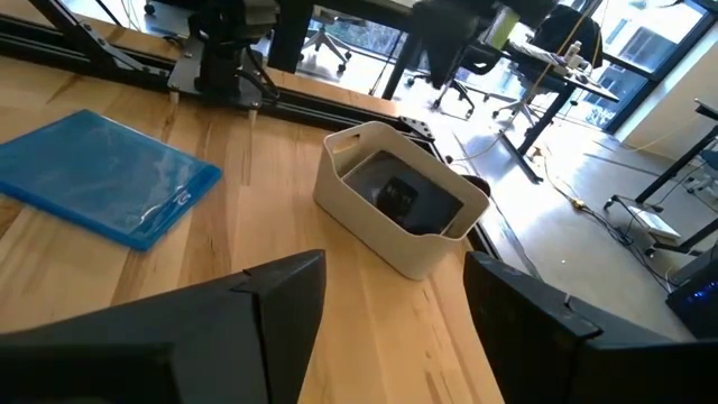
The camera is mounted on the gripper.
Q1. How much distance separates the camera from the spot at [582, 194] (mm)?
A1. 2945 millimetres.

Q2. What's the distance between the spot at [73, 247] and the spot at [582, 194] (mm)?
A2. 3330 millimetres.

Q3. does the spot at [531, 245] sit closer to the lens than the spot at [283, 167] does
A3. No.

